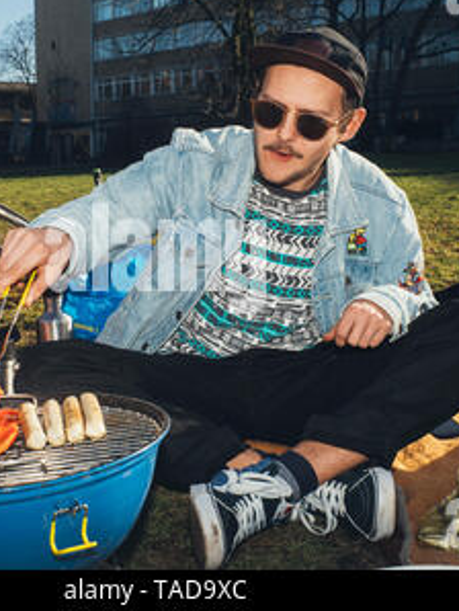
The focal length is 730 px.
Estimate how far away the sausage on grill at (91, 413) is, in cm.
228.7
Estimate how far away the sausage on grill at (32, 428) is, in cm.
218.8
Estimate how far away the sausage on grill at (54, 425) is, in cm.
224.4
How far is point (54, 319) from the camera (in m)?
3.69
